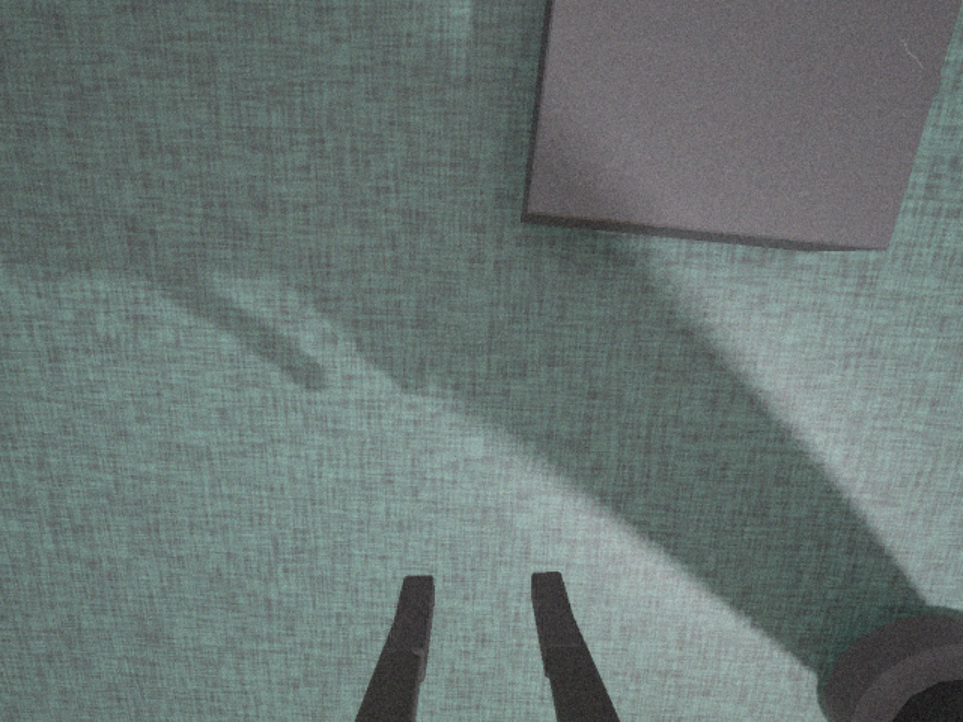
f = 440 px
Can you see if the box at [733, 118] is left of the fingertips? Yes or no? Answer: No
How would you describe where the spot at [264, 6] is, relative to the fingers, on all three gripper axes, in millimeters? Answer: 82mm left, 193mm up and 73mm forward
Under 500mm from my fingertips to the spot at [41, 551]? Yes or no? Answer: Yes
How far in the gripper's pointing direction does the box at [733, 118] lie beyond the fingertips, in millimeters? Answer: Around 30mm
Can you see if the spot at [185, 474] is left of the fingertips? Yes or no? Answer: Yes
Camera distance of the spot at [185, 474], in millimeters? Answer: Around 213mm
